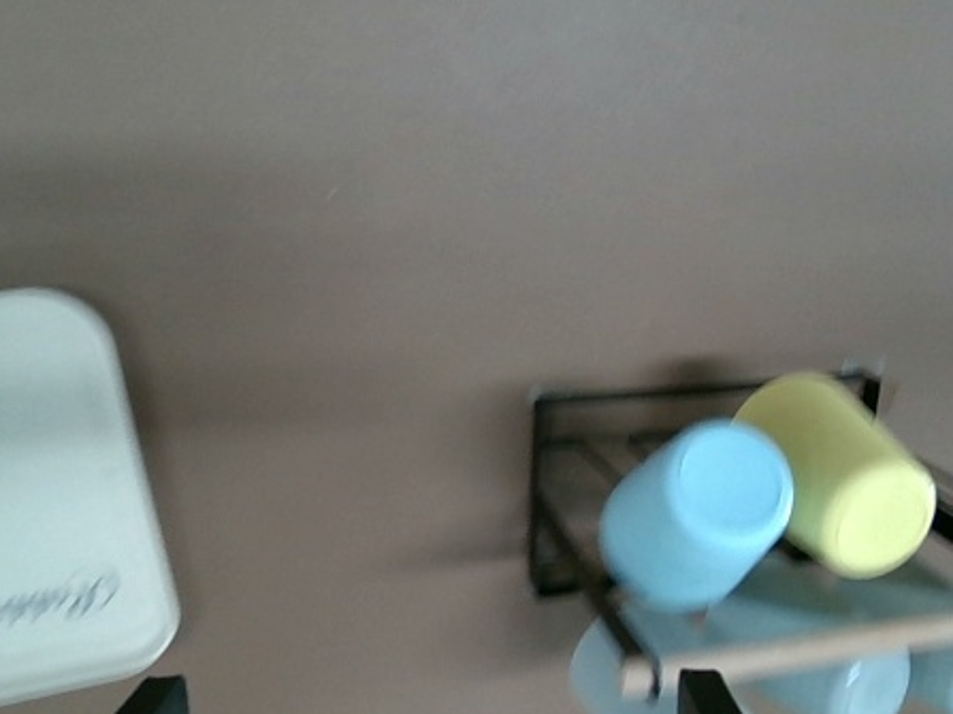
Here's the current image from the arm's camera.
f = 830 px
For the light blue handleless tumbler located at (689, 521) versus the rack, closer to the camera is the light blue handleless tumbler.
